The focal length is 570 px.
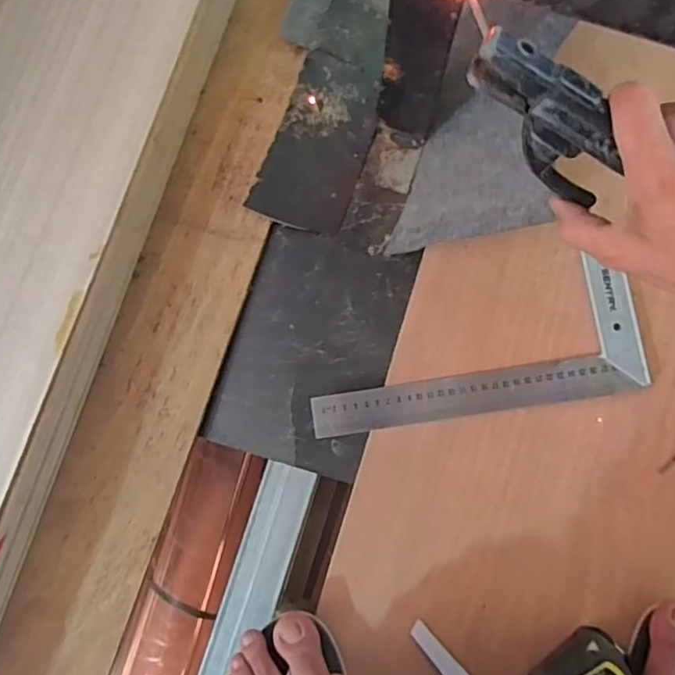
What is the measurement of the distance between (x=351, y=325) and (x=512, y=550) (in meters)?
0.250

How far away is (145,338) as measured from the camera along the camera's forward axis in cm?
55.4

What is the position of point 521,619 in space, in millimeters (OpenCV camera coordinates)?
(162, 247, 513)

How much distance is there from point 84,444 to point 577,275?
49.4 centimetres

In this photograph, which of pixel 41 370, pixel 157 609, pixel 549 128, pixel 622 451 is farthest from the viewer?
pixel 157 609

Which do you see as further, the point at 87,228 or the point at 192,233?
the point at 192,233

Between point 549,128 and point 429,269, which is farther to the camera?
point 429,269

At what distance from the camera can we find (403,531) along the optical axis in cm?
51.9

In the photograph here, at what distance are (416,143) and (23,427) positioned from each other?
1.464 ft

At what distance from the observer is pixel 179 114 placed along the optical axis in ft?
1.749

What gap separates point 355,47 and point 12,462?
0.502 metres

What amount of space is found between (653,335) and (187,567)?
91.0 cm

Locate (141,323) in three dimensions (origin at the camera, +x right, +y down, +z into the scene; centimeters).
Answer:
(-19.3, -1.5, 55.4)

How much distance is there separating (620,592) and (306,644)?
281mm

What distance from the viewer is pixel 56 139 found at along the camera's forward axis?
486 millimetres

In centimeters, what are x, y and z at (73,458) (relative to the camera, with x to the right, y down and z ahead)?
(-25.1, 11.3, 54.1)

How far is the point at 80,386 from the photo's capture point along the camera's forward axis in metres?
0.528

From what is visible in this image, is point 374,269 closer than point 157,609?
Yes

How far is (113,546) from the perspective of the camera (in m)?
0.535

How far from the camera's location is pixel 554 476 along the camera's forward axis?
20.58 inches

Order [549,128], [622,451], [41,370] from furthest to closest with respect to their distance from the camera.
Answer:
1. [622,451]
2. [41,370]
3. [549,128]

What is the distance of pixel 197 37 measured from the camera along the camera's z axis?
516mm

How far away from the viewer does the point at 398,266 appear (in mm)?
559
